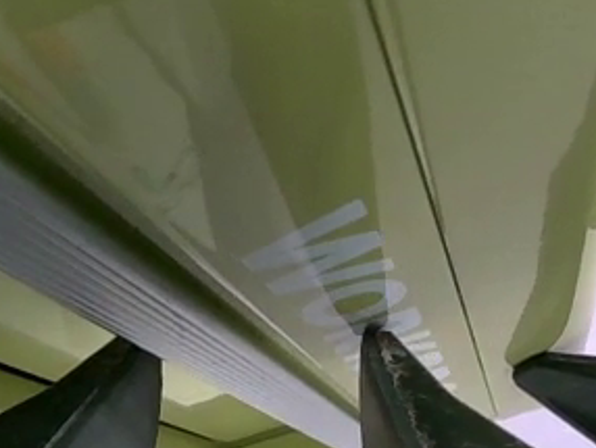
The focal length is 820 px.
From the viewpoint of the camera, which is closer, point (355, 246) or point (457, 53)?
point (457, 53)

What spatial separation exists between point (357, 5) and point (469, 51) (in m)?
0.01

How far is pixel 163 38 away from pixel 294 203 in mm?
34

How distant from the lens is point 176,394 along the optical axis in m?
0.22

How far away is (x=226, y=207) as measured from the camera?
91mm

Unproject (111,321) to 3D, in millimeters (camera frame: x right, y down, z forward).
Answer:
(-26, 13, 111)

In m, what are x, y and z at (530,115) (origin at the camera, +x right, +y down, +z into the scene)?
(0.025, -0.012, 0.090)

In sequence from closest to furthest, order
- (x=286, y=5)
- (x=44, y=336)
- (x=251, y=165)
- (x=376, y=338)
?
(x=286, y=5)
(x=251, y=165)
(x=376, y=338)
(x=44, y=336)

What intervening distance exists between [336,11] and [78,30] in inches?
0.80

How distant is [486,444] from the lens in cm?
9.0

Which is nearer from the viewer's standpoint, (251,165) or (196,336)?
(251,165)

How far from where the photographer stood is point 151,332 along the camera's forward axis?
0.12m

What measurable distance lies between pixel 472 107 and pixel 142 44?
36mm

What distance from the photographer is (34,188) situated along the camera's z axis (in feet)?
0.26

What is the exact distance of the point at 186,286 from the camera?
111 millimetres

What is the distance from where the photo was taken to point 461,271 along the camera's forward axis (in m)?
0.13

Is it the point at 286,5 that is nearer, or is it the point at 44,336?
the point at 286,5

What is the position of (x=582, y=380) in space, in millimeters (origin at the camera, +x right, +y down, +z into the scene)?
(65, 36, 186)

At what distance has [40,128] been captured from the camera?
0.07m

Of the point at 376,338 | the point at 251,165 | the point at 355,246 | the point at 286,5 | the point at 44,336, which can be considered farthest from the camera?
the point at 44,336

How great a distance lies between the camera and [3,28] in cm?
5.9
